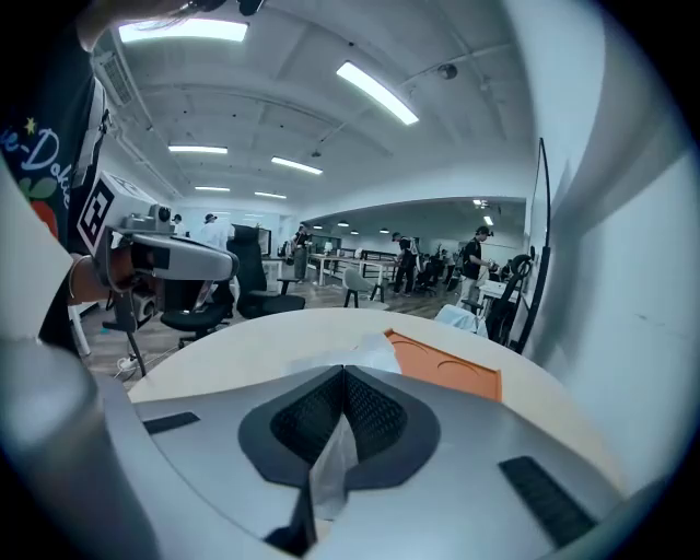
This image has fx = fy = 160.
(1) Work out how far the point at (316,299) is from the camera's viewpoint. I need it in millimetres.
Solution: ~3385 mm.
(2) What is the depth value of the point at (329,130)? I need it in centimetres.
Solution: ~272.4 cm.
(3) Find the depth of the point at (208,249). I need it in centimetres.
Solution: ~13.5 cm.
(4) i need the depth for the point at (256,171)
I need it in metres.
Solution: ~4.654 m.
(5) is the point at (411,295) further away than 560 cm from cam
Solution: Nope.
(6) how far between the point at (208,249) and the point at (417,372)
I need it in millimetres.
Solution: ~326 mm.
